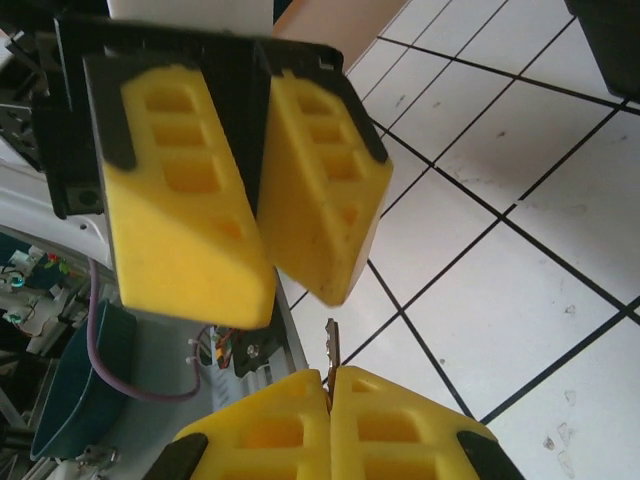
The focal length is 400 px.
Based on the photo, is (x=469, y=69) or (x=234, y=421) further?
(x=469, y=69)

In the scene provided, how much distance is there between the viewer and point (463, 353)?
0.251 meters

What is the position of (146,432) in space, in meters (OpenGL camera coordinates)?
(-0.218, -0.237, -0.492)

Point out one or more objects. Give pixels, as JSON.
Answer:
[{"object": "key", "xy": [331, 345]}]

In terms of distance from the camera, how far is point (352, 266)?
0.084 meters

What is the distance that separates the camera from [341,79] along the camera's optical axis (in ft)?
0.399

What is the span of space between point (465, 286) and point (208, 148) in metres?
0.231

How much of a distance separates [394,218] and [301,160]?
274mm

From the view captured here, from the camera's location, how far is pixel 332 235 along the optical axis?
8.6 centimetres

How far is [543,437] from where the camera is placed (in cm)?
19.9

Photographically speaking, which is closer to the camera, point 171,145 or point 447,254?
point 171,145

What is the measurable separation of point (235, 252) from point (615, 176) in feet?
0.844

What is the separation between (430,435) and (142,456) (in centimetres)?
52.4

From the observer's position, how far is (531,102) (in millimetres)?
310

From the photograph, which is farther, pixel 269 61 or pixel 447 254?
pixel 447 254

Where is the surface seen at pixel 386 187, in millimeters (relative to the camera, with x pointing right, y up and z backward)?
(17, 14, -98)

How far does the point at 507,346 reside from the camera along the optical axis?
0.766 feet

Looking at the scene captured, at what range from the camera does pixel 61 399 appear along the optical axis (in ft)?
2.128
